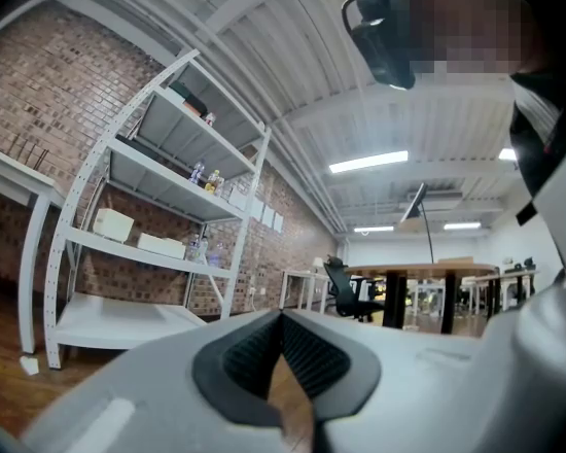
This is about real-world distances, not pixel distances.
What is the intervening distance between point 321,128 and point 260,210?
5.158 ft

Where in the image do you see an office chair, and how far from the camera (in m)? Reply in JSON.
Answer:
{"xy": [350, 291], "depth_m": 1.646}

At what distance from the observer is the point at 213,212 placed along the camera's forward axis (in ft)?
3.55

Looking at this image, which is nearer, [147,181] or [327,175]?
[147,181]

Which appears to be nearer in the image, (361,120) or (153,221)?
(153,221)

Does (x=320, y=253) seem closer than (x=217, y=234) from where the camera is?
No

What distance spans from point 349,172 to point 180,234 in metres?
2.98

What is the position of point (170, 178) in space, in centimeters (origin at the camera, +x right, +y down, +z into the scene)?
(-53.1, -23.6, 61.9)

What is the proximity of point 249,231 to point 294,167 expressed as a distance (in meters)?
1.36

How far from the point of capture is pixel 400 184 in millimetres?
2881

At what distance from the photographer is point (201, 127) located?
75.9cm

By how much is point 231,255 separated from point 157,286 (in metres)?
0.79

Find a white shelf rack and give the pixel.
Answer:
(143,230)

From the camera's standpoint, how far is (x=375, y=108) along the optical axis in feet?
5.35

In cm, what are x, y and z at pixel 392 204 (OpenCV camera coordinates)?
(266.4, -55.5, 339.4)

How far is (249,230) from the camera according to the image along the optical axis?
6.120ft

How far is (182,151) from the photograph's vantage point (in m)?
1.03

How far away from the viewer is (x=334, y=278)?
69.49 inches

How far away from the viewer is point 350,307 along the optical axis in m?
1.45
